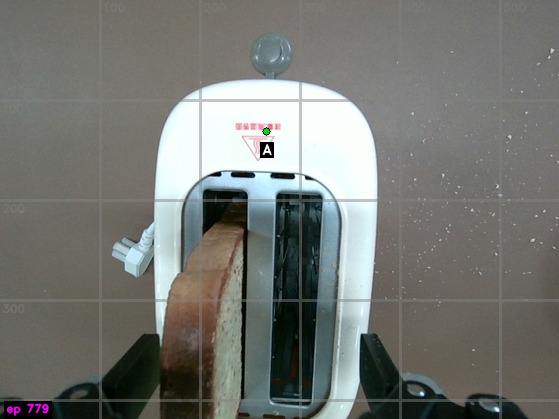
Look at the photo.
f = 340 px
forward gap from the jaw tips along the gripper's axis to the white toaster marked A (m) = 0.022
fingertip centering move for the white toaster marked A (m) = right 0.002 / up 0.103
